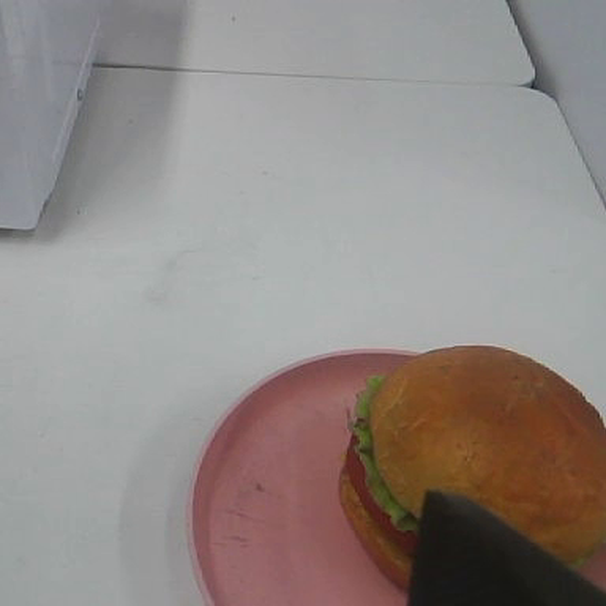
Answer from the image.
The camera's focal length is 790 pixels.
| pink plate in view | true |
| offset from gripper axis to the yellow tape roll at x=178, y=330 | not in view |
